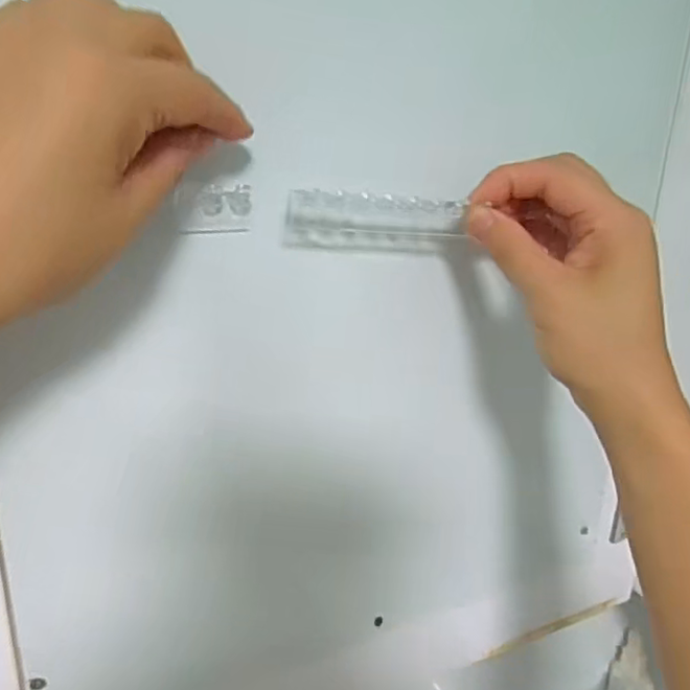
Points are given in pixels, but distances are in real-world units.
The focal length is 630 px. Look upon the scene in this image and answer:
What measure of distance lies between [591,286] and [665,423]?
0.060 meters

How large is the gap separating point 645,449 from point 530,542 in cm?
21.6

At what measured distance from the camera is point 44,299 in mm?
178

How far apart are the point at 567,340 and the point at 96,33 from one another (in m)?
0.199

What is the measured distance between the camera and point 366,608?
0.383 meters

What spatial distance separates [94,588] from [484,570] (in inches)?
9.80

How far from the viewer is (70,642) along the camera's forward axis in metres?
0.298

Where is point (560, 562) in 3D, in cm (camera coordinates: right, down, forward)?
(15.8, 16.0, 46.1)

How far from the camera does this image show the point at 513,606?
17.58 inches

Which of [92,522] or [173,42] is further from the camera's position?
[92,522]

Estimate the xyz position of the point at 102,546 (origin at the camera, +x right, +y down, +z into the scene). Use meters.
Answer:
(-0.112, 0.093, 0.292)

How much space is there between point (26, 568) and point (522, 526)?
1.000 ft

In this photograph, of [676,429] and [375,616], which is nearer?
[676,429]

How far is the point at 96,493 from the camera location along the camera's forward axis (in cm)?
28.5

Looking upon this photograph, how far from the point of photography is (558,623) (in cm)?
48.1

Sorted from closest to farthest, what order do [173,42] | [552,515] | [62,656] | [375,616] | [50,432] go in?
[173,42], [50,432], [62,656], [375,616], [552,515]

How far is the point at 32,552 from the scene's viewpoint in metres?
0.276

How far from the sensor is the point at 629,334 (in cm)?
25.0

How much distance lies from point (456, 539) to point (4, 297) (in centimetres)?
31.5

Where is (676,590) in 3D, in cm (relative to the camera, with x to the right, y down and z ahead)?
(12.8, 9.4, 24.2)

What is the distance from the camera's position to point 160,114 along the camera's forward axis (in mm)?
185

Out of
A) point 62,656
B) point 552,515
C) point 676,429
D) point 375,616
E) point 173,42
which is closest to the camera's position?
point 173,42

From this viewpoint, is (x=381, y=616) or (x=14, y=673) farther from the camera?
(x=381, y=616)
